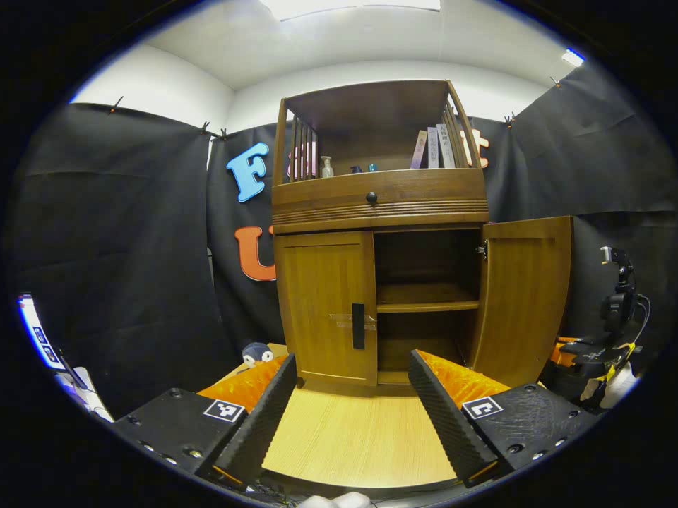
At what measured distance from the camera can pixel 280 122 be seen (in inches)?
22.42

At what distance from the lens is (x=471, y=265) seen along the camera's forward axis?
548 millimetres

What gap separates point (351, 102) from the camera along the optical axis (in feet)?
1.951

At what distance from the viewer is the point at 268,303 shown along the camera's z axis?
1028 millimetres

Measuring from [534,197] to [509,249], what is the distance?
854mm

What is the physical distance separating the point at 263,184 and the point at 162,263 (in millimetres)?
631

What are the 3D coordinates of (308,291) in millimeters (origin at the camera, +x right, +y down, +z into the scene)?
(-77, 109, 564)

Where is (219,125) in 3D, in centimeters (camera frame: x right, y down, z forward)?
(-79.8, -95.5, 110.1)

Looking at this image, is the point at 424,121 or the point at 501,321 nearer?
the point at 501,321

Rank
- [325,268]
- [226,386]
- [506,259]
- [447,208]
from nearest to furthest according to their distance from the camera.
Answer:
1. [226,386]
2. [506,259]
3. [447,208]
4. [325,268]

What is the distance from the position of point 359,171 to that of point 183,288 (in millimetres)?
944

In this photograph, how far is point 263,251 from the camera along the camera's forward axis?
1015 mm

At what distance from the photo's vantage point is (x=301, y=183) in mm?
549

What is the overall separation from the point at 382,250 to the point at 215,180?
37.25 inches

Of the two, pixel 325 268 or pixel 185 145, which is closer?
pixel 325 268

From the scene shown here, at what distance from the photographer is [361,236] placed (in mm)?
512

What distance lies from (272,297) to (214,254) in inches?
15.63

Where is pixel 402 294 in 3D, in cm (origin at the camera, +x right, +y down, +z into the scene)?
(18.6, 13.5, 63.1)

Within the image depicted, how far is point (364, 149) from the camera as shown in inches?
32.32

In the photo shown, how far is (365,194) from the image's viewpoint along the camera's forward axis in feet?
1.647

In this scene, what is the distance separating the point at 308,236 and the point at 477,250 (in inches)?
16.15

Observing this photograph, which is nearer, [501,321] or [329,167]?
[501,321]

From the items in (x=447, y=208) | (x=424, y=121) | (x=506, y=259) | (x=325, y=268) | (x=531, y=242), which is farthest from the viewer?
(x=424, y=121)
